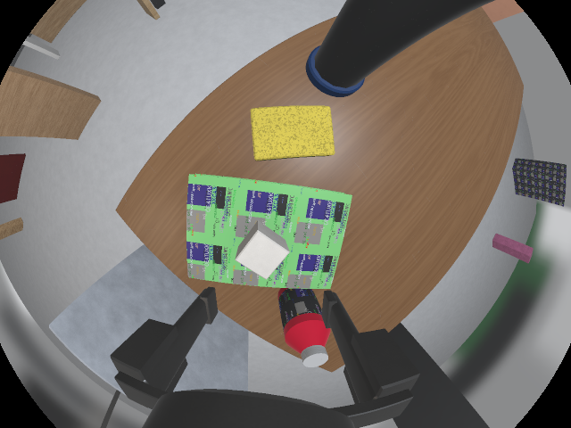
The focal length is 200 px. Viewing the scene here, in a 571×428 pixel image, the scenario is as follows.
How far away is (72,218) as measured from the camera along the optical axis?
31.75 inches

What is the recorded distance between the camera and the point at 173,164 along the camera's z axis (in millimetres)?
239

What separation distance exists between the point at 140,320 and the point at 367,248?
0.646 m

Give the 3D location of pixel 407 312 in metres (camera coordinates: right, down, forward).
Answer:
(0.298, 0.241, 0.370)

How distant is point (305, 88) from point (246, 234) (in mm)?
221

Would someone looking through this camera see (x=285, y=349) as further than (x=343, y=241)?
Yes

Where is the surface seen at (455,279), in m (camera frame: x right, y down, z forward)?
(1.751, 0.675, 1.388)

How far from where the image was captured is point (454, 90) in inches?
10.37

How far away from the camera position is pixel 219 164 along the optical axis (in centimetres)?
24.9

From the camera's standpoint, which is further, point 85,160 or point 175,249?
point 85,160

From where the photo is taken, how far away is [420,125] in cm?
27.2

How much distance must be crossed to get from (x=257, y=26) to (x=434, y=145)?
113.9cm

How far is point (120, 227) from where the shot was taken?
0.890 m

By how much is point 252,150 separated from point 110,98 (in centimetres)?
129.3

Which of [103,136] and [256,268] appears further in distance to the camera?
[103,136]

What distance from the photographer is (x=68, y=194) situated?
765 mm

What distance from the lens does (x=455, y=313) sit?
157.6cm
